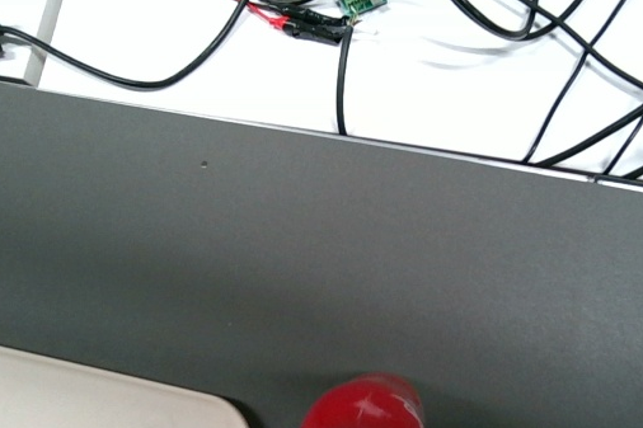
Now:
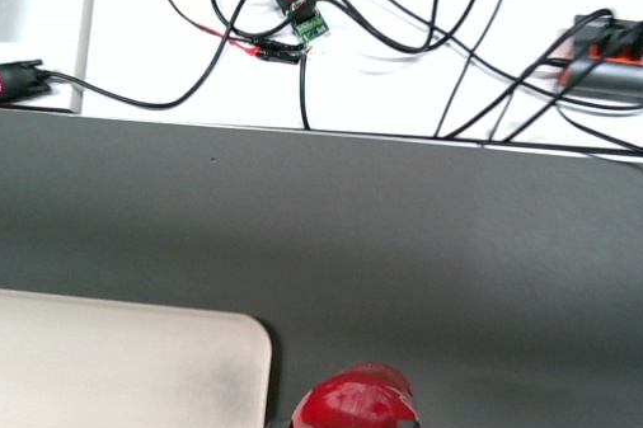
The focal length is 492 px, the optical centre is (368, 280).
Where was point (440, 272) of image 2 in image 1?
[520, 363]
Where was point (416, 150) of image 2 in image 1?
[497, 178]
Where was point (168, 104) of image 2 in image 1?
[155, 84]
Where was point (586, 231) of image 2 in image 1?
out of view
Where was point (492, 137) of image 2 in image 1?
[610, 170]
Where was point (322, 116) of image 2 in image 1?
[363, 118]
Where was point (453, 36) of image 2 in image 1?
[563, 23]
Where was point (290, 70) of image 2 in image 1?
[327, 52]
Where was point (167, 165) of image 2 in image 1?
[140, 166]
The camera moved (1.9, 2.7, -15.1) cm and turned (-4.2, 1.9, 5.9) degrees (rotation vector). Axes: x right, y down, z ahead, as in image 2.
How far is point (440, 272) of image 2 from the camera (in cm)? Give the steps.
Match in image 1: (520, 363)
Lens distortion: small
Without the rotation = (520, 363) rotated by (4.2, -1.9, -5.9) degrees = (507, 311)
Disparity in x = 507 − 440 = 67 px
Pixels from centre = 507 − 368 = 139 px
Depth = (focal length × move right − pixels from centre × move ahead) / disparity = (492 × 1.9 − 139 × (-15.1)) / 67 = (934.8 − (-2098.9)) / 67 = 3033.7 / 67 = 45.3 cm
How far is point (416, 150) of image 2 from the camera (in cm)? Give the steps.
Match in image 1: (497, 178)
Lens distortion: small
Without the rotation = (497, 178) rotated by (4.2, -1.9, -5.9) degrees = (469, 129)
Disparity in x = 469 − 416 = 53 px
Pixels from centre = 469 − 368 = 101 px
Depth = (focal length × move right − pixels from centre × move ahead) / disparity = (492 × 1.9 − 101 × (-15.1)) / 53 = (934.8 − (-1525.1)) / 53 = 2459.9 / 53 = 46.4 cm
